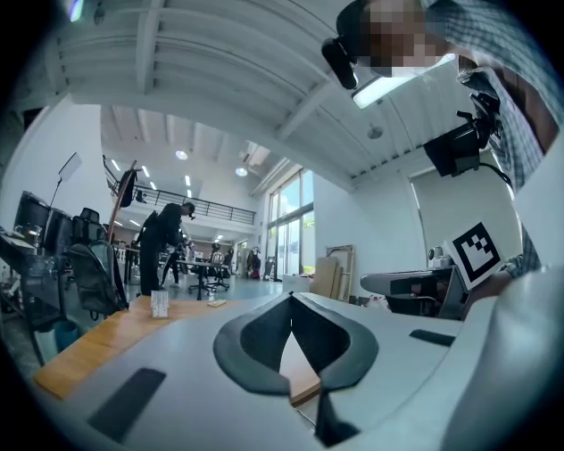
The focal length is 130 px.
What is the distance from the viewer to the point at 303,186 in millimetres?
4534

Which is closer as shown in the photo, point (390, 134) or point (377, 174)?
point (390, 134)

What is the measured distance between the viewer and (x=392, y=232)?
78.23 inches

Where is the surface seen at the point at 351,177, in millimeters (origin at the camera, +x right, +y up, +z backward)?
(1509, 1057, -2673)

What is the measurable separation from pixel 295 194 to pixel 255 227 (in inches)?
101.19

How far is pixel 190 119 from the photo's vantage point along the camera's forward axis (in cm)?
124.3

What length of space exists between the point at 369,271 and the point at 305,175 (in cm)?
368.1

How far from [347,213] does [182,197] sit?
6.229 meters

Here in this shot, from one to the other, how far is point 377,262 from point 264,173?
5.495m

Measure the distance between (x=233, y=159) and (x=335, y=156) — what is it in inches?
173.65

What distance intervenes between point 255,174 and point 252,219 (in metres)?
2.184

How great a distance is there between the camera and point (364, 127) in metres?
1.503

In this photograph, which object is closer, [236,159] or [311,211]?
[311,211]

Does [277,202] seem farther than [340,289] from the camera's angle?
Yes

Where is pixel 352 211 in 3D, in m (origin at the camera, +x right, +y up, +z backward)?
(1.527, 0.306, -2.736)

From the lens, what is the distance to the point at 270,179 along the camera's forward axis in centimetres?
567.6

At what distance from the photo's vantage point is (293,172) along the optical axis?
16.456ft

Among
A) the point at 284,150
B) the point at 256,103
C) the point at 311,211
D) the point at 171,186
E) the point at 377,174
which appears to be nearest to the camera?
the point at 256,103

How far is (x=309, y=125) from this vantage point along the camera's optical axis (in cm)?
162.2

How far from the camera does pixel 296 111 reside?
134.2 centimetres

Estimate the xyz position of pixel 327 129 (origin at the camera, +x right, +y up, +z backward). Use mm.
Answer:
(636, 1392, -1656)

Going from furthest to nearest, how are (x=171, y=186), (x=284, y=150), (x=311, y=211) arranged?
(x=171, y=186) → (x=311, y=211) → (x=284, y=150)

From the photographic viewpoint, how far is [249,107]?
4.591ft
